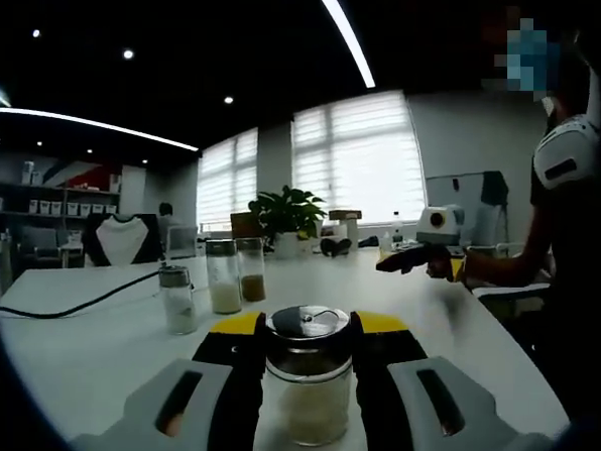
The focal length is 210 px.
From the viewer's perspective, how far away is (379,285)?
17.89 inches

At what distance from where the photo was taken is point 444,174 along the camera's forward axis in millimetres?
1883

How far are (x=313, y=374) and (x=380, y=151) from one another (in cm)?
263.5

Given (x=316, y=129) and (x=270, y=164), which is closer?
(x=316, y=129)

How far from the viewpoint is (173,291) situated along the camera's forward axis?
226 millimetres

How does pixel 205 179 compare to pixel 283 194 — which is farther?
pixel 205 179

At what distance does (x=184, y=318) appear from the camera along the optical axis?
0.23 meters

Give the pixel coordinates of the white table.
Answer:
(92, 354)

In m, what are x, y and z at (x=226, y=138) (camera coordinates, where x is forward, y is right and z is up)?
(3.614, -1.419, 1.625)

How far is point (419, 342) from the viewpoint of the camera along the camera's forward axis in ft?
0.61

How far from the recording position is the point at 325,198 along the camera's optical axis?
2.70 meters

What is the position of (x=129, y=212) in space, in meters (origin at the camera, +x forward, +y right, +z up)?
(3.579, -3.804, 0.255)

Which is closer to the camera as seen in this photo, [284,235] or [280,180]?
[284,235]

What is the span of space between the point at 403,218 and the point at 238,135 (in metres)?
3.05

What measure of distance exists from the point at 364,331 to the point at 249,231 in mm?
1077

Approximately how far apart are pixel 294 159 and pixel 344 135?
2.571 ft

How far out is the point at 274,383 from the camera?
0.09 m

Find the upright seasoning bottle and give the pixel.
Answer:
(307, 378)

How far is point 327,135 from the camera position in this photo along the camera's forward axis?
2.69m
